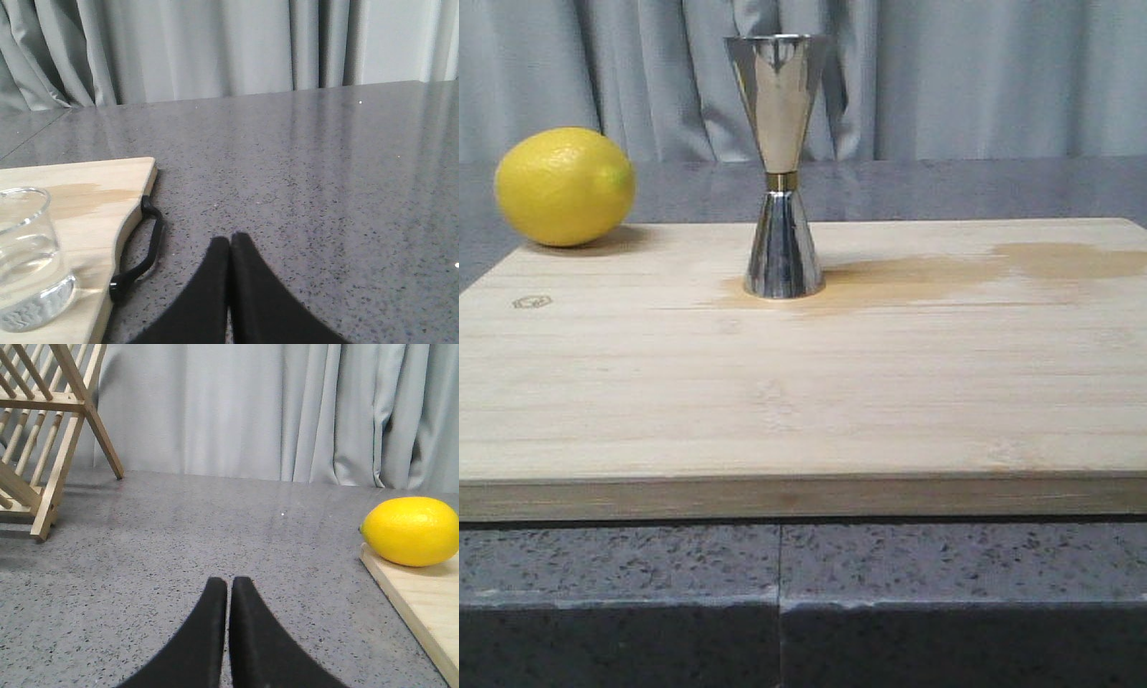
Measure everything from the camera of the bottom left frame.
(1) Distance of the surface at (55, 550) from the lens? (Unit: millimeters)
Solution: 371 millimeters
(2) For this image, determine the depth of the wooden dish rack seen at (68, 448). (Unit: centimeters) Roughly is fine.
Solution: 43 centimeters
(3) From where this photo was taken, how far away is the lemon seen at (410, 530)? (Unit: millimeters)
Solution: 321 millimeters
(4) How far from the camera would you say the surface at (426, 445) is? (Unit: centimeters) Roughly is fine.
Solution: 68 centimeters
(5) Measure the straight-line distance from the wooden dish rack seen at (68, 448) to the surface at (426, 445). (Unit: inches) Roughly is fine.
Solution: 25 inches
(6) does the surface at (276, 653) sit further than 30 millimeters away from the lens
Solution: Yes
